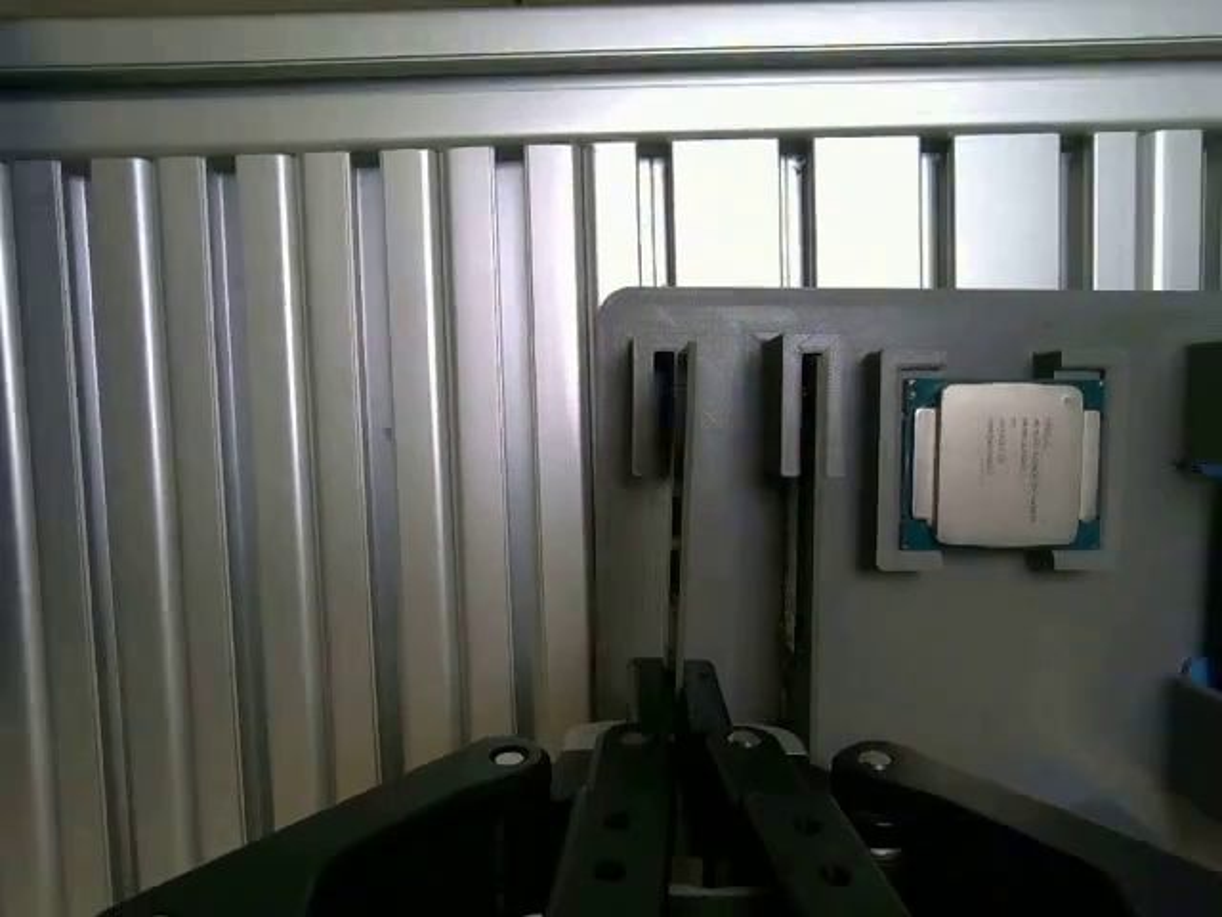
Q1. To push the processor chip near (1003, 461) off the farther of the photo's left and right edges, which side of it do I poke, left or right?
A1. Right.

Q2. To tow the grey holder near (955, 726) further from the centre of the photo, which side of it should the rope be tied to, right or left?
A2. Right.

